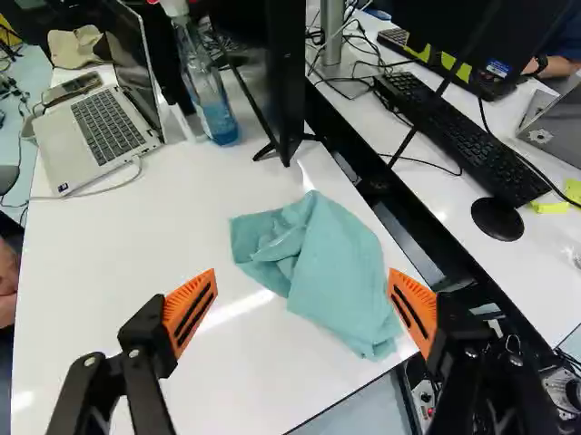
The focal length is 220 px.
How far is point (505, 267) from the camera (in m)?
0.344
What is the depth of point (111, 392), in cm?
10.5
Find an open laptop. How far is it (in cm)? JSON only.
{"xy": [104, 122], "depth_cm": 50.1}
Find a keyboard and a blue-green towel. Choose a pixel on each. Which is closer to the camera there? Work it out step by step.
Keyboard: pixel (458, 136), depth ~ 44.7 cm
Blue-green towel: pixel (338, 273), depth ~ 32.5 cm
Comparison: 32.5 < 44.7
Closer: blue-green towel
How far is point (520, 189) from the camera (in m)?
0.387
